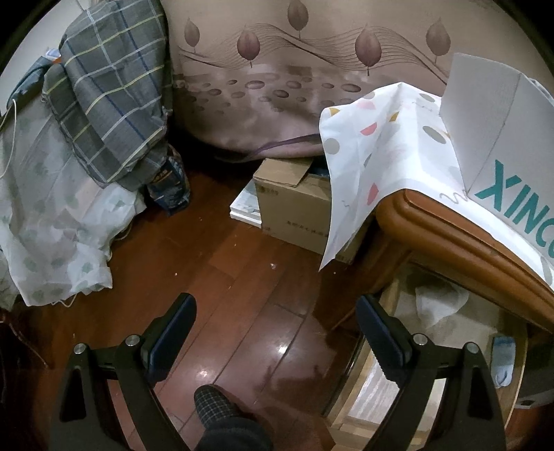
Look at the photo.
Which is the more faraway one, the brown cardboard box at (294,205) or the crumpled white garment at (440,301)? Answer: The brown cardboard box
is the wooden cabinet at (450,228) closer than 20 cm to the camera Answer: Yes
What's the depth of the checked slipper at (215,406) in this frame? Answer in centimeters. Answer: 36 cm
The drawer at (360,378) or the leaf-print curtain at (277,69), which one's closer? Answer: The drawer
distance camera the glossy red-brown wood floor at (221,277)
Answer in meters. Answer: 0.62 m
